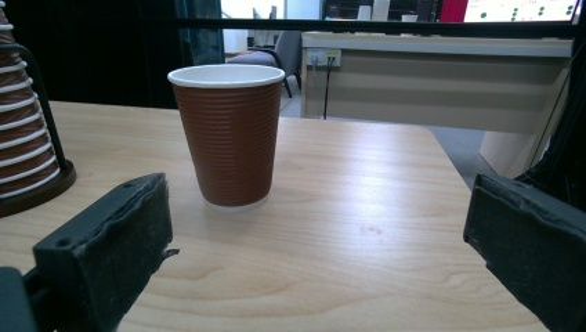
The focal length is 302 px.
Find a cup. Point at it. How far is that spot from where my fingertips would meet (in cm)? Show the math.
Where the fingertips would meet: at (315, 183), depth ≈ 11.2 cm
Cup: at (231, 132), depth ≈ 21.4 cm
Forward = object depth - fingertip depth = 21.4 - 11.2 = 10.2 cm
Right of the fingertips ≈ -5.2 cm
Down from the fingertips ≈ -3.0 cm
Straight-line distance = √(forward² + right² + down²) = √(10.2² + (-5.2)² + (-3.0)²) = 11.8 cm
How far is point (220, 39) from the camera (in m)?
2.029
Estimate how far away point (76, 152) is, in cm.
36.3
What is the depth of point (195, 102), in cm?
20.5
